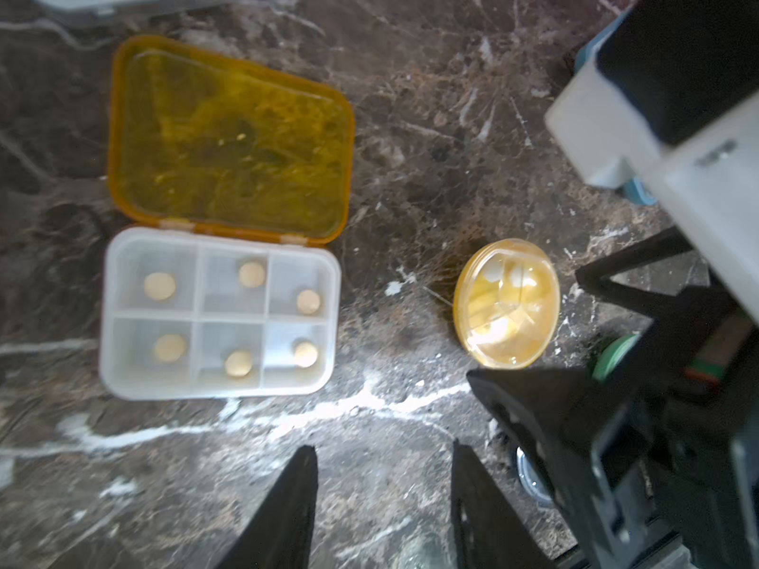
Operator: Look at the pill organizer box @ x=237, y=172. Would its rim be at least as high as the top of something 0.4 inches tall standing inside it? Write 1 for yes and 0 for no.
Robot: 1
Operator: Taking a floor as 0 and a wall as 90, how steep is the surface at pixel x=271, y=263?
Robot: 39 degrees
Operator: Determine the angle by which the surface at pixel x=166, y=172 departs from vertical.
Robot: 88 degrees
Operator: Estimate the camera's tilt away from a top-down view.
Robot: 20 degrees
